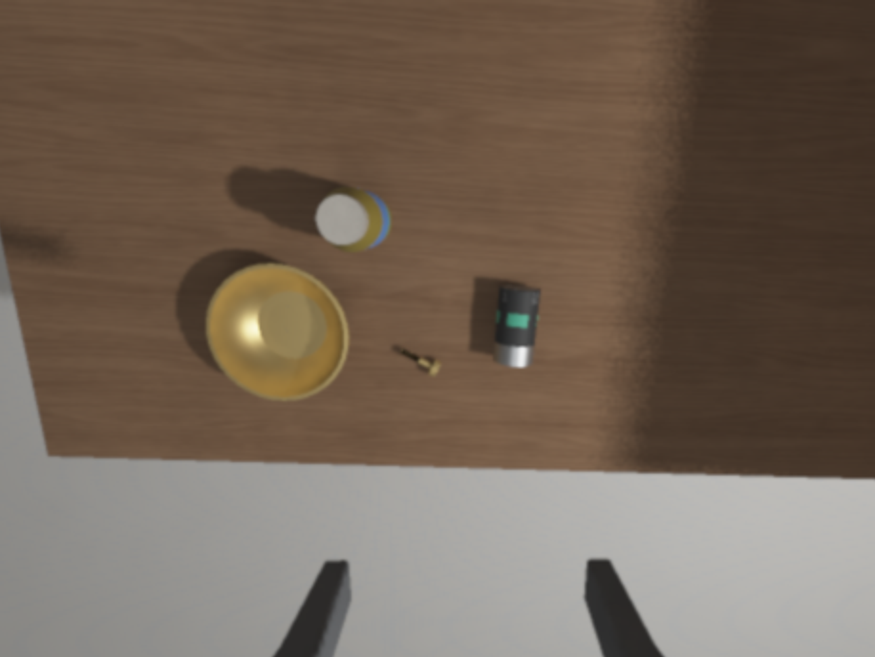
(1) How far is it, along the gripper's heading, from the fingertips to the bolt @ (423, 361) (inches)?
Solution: 11.5 in ahead.
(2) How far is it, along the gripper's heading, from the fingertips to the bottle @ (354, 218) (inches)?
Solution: 8.4 in ahead.
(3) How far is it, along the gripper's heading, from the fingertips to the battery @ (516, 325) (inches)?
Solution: 10.6 in ahead.
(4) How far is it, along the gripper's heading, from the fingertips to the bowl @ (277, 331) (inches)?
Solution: 11.6 in ahead.
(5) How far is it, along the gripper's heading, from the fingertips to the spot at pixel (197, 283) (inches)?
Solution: 11.7 in ahead.
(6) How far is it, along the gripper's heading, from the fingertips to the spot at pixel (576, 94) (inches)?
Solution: 11.8 in ahead.
